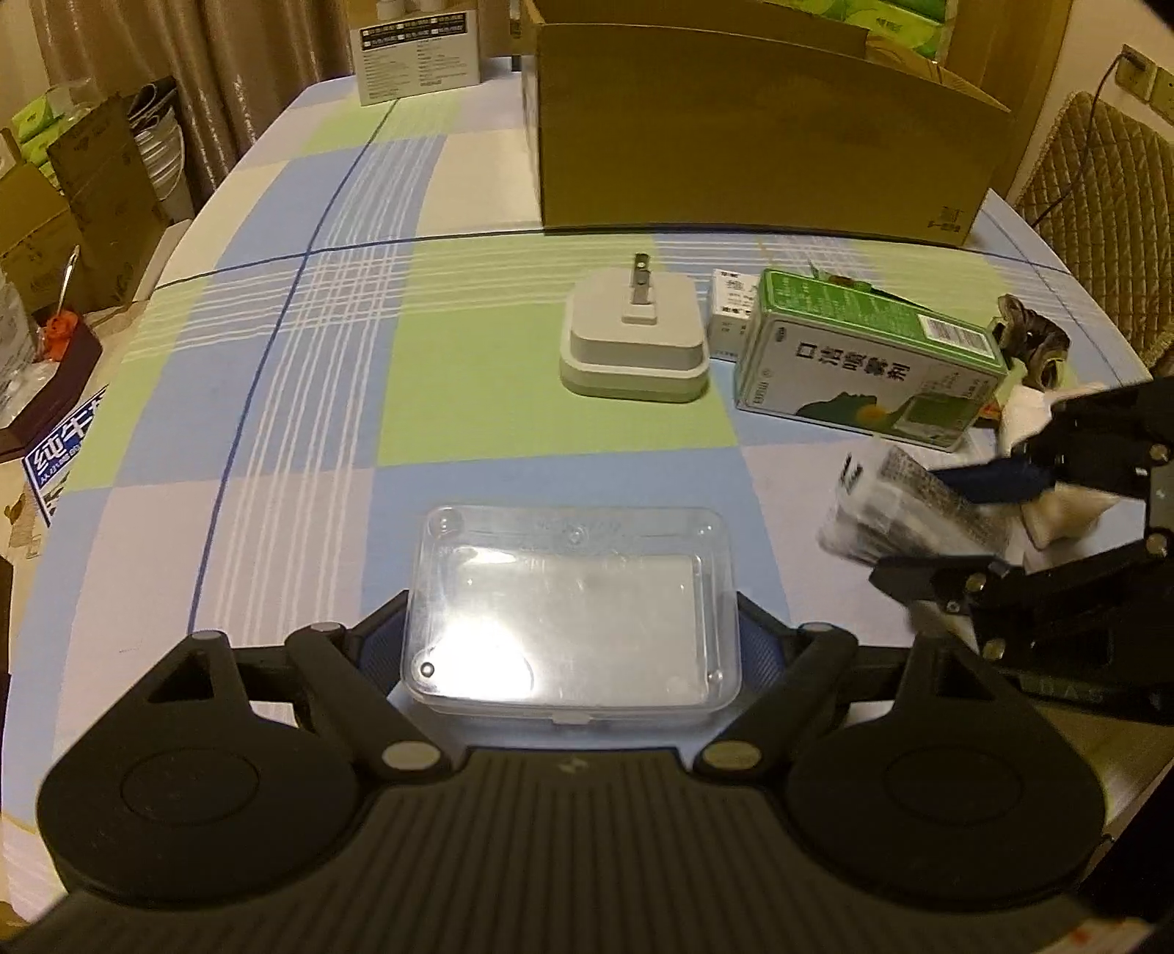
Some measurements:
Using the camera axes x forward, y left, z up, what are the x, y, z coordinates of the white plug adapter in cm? (21.2, -2.4, 4.9)
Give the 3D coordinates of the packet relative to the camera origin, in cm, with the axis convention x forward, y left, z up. (16.5, -11.4, -1.3)
